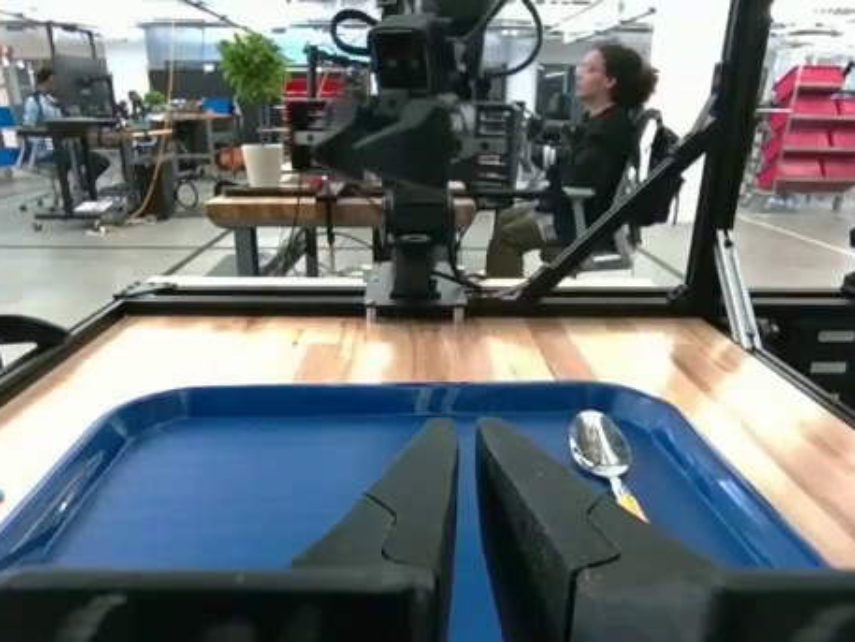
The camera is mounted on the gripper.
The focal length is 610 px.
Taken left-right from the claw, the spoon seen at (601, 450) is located 4.8 in right.
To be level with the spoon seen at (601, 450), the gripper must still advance 11.3 in.
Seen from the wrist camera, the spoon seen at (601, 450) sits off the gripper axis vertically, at 6.5 in down.
